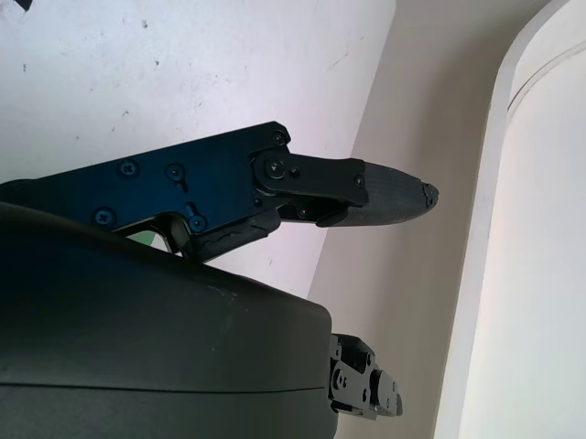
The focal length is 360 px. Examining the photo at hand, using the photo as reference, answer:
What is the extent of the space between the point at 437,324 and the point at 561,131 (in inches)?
17.99

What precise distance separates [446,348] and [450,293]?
0.291 feet

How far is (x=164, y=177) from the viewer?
0.258 ft

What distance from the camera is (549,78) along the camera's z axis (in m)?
0.695

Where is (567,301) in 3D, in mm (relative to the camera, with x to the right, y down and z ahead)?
(412, 125, 550)

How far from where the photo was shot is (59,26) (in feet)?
0.620

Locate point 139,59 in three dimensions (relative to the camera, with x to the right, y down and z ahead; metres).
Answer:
(-0.106, -0.106, 0.235)

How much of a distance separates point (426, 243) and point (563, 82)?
1.534ft

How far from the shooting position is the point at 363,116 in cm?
66.5

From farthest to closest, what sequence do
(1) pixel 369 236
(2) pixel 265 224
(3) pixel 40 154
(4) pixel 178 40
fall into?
(1) pixel 369 236
(4) pixel 178 40
(3) pixel 40 154
(2) pixel 265 224

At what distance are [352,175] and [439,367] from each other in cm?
44.0

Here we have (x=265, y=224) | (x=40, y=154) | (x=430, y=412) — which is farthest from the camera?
(x=430, y=412)

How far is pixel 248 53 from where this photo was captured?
1.109ft

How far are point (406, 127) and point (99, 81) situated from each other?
0.525m

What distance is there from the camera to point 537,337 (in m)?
0.538

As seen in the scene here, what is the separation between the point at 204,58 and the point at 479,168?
385 millimetres

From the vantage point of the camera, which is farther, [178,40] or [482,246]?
[482,246]

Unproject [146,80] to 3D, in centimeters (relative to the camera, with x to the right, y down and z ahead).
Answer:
(-10.5, -9.5, 24.3)

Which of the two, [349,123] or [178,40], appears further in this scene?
[349,123]

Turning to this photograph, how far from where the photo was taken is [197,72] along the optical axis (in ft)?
0.932

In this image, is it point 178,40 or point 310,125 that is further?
point 310,125

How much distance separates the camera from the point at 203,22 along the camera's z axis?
0.282 metres

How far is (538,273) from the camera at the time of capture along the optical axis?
1.868 feet
